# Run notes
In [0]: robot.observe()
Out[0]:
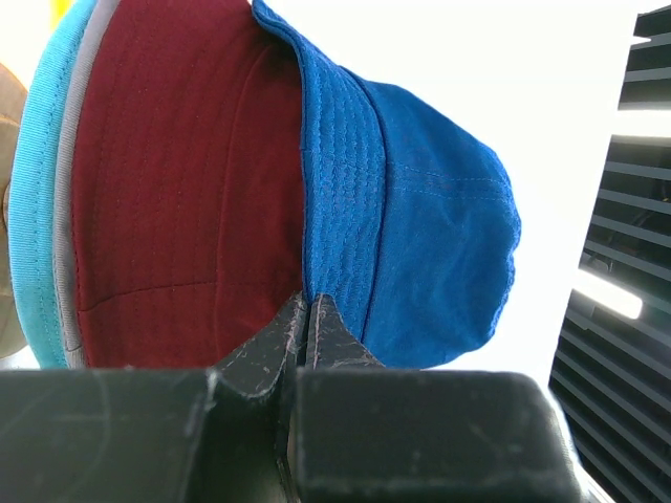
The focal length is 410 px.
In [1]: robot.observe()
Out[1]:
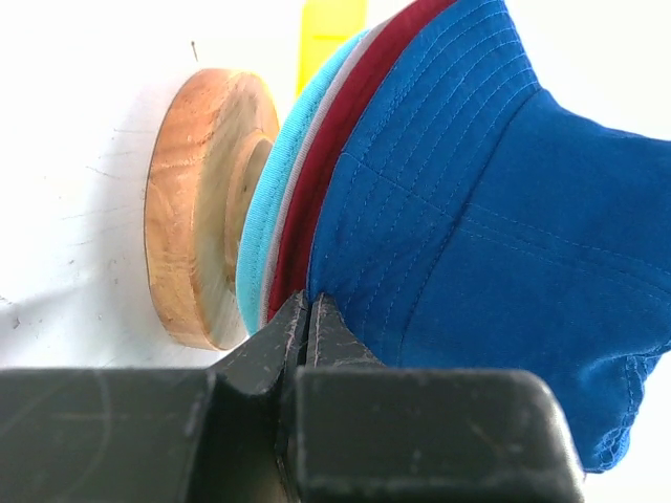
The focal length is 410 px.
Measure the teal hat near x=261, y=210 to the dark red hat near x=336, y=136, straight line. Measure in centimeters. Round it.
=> ~4 centimeters
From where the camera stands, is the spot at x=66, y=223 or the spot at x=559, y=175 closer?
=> the spot at x=66, y=223
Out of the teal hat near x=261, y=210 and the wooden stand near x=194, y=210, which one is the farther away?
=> the wooden stand
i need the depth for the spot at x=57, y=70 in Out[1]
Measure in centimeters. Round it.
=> ~12 centimeters
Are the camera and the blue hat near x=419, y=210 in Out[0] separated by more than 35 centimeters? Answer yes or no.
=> no
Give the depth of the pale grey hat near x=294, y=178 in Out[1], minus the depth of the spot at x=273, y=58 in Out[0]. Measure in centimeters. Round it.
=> -2 centimeters
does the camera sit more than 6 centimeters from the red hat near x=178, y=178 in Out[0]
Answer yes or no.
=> yes
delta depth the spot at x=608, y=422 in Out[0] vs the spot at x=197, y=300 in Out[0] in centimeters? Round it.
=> ~217 centimeters
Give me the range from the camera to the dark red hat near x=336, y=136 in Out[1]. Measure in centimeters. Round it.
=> ~14 centimeters
